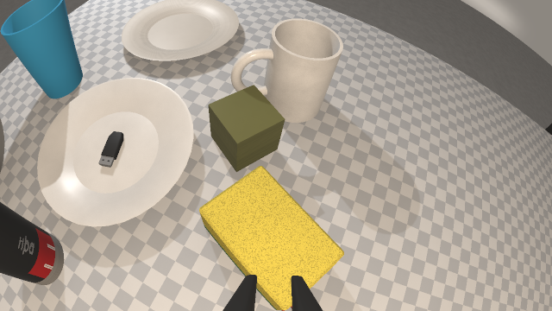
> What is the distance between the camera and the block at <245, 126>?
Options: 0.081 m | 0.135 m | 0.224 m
0.224 m
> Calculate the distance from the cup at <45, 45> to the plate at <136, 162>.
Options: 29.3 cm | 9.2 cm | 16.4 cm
16.4 cm
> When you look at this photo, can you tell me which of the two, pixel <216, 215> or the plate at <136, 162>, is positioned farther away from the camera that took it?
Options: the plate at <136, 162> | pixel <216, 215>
the plate at <136, 162>
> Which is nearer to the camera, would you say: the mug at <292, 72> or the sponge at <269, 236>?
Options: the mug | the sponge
the sponge
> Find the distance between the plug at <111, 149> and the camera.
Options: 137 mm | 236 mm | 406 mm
236 mm
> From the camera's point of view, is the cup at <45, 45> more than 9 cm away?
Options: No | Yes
Yes
